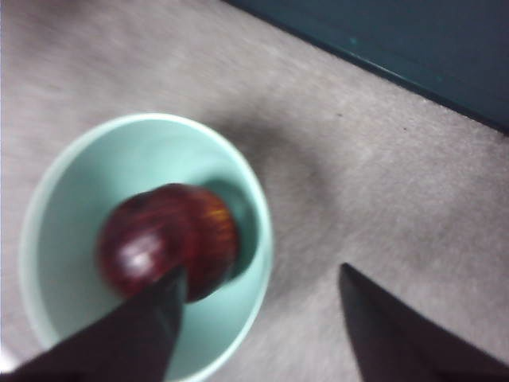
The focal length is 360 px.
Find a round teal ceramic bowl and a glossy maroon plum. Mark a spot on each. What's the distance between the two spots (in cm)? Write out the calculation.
Round teal ceramic bowl: at (133, 154), depth ~ 19.1 cm
Glossy maroon plum: at (173, 224), depth ~ 15.3 cm
Offset across the image ~ 4.5 cm
Depth offset = 19.1 - 15.3 = 3.8 cm
Straight-line distance = sqrt(offset across the image**2 + depth offset**2) = sqrt(4.5**2 + 3.8**2) = 5.9 cm
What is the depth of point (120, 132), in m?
0.176
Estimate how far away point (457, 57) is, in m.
0.180
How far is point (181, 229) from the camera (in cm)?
15.3
